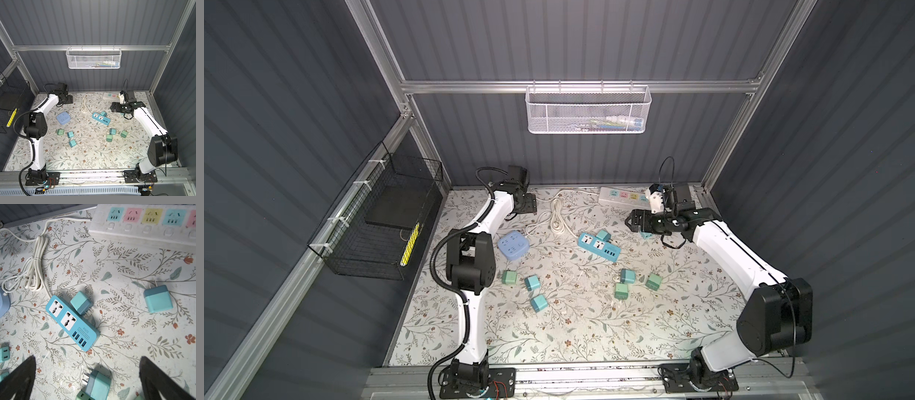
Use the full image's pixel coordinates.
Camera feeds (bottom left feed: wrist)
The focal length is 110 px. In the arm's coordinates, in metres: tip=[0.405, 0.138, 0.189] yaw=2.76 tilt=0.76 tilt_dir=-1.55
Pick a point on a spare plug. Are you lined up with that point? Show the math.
Spare plug: at (81, 302)
Where the gripper would land, going straight down: (113, 339)
Gap right in the image ≈ -0.070 m
Gap up in the image ≈ 0.082 m
Image right, in the arm's axes = (cos(yaw), sin(yaw)) = (cos(2.76), sin(2.76)) = (-0.928, 0.372)
Image up, in the arm's axes = (-sin(yaw), cos(yaw)) = (-0.372, -0.928)
Move = gap right × image right + gap up × image up = -0.070 × (-0.928, 0.372) + 0.082 × (-0.372, -0.928) = (0.034, -0.102) m
New position = tip + move = (0.405, 0.138) + (0.034, -0.102) = (0.439, 0.036) m
Length of the move = √(0.034² + (-0.102)²) = 0.108 m
Lined up (within 0.02 m)? 0.108 ≥ 0.02, so no
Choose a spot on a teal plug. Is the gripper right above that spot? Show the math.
Teal plug: at (158, 300)
Where the gripper would land, going straight down: (113, 339)
Gap right in the image ≈ 0.095 m
Gap up in the image ≈ 0.075 m
Image right, in the arm's axes = (cos(yaw), sin(yaw)) = (cos(2.76), sin(2.76)) = (-0.928, 0.372)
Image up, in the arm's axes = (-sin(yaw), cos(yaw)) = (-0.372, -0.928)
Move = gap right × image right + gap up × image up = 0.095 × (-0.928, 0.372) + 0.075 × (-0.372, -0.928) = (-0.116, -0.034) m
New position = tip + move = (0.405, 0.138) + (-0.116, -0.034) = (0.289, 0.104) m
Length of the move = √((-0.116)² + (-0.034)²) = 0.121 m
Lined up (within 0.02 m)? 0.121 ≥ 0.02, so no
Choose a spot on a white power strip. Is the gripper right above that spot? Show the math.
White power strip: at (174, 229)
Where the gripper would land, going straight down: (113, 339)
Gap right in the image ≈ 0.137 m
Gap up in the image ≈ 0.206 m
Image right, in the arm's axes = (cos(yaw), sin(yaw)) = (cos(2.76), sin(2.76)) = (-0.928, 0.372)
Image up, in the arm's axes = (-sin(yaw), cos(yaw)) = (-0.372, -0.928)
Move = gap right × image right + gap up × image up = 0.137 × (-0.928, 0.372) + 0.206 × (-0.372, -0.928) = (-0.204, -0.140) m
New position = tip + move = (0.405, 0.138) + (-0.204, -0.140) = (0.201, -0.002) m
Length of the move = √((-0.204)² + (-0.140)²) = 0.247 m
Lined up (within 0.02 m)? 0.247 ≥ 0.02, so no
